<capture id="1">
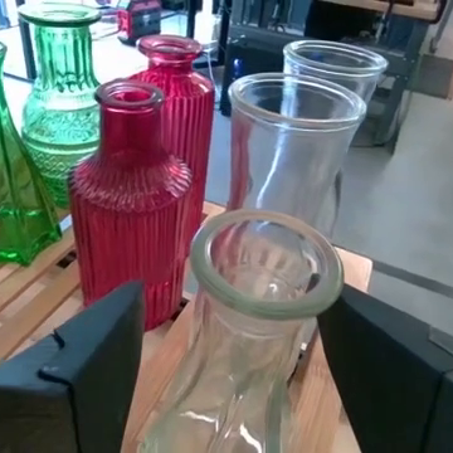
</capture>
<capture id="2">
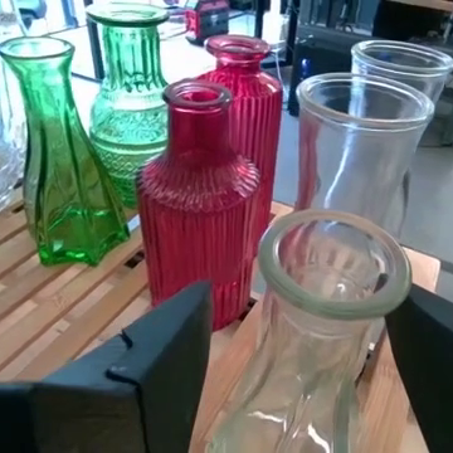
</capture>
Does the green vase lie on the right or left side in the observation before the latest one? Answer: left
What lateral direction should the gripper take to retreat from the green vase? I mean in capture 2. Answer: right
